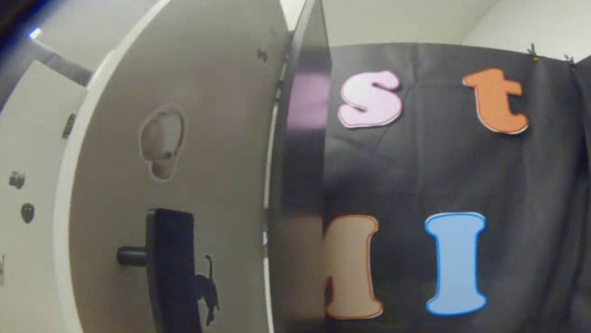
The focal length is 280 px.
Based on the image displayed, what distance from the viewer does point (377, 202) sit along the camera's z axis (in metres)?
0.63

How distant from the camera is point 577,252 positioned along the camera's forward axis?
36.2cm

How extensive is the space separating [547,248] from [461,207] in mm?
260

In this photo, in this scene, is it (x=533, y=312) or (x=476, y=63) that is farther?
(x=476, y=63)

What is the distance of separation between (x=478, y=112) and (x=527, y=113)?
0.506ft

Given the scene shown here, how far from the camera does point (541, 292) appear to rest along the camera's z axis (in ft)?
1.25

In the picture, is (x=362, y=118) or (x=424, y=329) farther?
(x=362, y=118)

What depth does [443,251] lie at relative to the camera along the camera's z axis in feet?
1.74

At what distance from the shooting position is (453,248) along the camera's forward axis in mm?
521

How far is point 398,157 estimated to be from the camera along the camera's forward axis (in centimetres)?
63.9

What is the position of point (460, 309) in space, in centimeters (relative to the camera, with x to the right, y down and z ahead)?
(37.7, 37.1, 46.7)

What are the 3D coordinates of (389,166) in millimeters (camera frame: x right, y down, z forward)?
(227, -2, 640)

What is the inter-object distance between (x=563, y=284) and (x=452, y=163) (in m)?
0.48

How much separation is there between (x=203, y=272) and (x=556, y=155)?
0.79 meters

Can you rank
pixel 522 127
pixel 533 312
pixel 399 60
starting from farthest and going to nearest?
pixel 399 60 → pixel 522 127 → pixel 533 312

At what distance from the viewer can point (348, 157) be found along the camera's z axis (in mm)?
691

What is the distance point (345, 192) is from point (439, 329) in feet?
1.51

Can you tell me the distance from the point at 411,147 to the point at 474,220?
0.26m

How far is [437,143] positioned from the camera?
61.0cm

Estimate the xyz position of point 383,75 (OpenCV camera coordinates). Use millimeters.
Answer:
(221, -321, 732)

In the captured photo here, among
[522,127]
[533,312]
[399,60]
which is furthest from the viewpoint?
[399,60]

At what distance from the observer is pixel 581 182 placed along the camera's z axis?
16.08 inches
